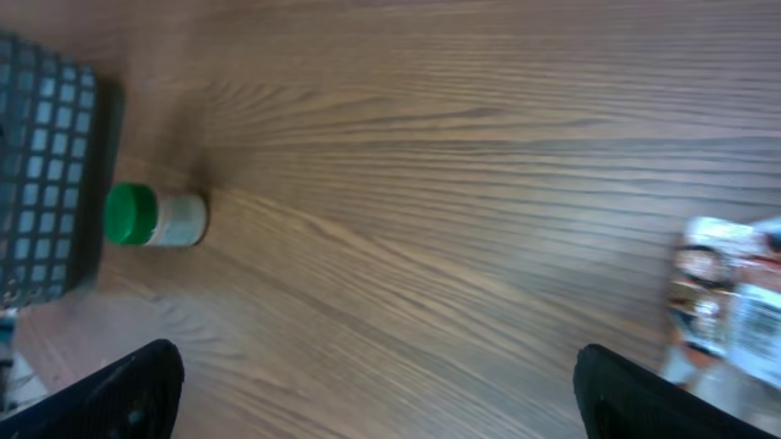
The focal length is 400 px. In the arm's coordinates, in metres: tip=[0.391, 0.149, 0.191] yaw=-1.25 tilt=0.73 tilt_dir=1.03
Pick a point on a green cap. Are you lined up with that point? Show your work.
Green cap: at (131, 203)
Where the gripper would land if it went straight down: (538, 296)
Offset right in the picture: about -0.373 m
Offset up in the picture: about 0.080 m
Picture right, in the arm's axes = (cos(yaw), sin(yaw)) = (cos(-1.25), sin(-1.25)) = (0.315, -0.949)
Picture up, in the arm's axes = (-sin(yaw), cos(yaw)) = (0.949, 0.315)
Move = offset right * picture right + offset up * picture up = -0.373 * (0.315, -0.949) + 0.080 * (0.949, 0.315) = (-0.042, 0.379) m
Target = tip + move = (0.391, 0.149) + (-0.042, 0.379) = (0.349, 0.528) m
Length of the move = sqrt((-0.042)^2 + 0.379^2) = 0.381 m
Lined up (within 0.02 m)? 0.381 >= 0.02, so no
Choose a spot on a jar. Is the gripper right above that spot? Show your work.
Jar: at (153, 217)
Where the gripper would land if it went straight down: (538, 296)
Offset right in the picture: about -0.361 m
Offset up in the picture: about 0.066 m
Picture right, in the arm's axes = (cos(yaw), sin(yaw)) = (cos(-1.25), sin(-1.25)) = (0.315, -0.949)
Picture up, in the arm's axes = (-sin(yaw), cos(yaw)) = (0.949, 0.315)
Move = offset right * picture right + offset up * picture up = -0.361 * (0.315, -0.949) + 0.066 * (0.949, 0.315) = (-0.051, 0.363) m
Target = tip + move = (0.391, 0.149) + (-0.051, 0.363) = (0.340, 0.512) m
Length of the move = sqrt((-0.051)^2 + 0.363^2) = 0.367 m
Lined up (within 0.02 m)? 0.367 >= 0.02, so no
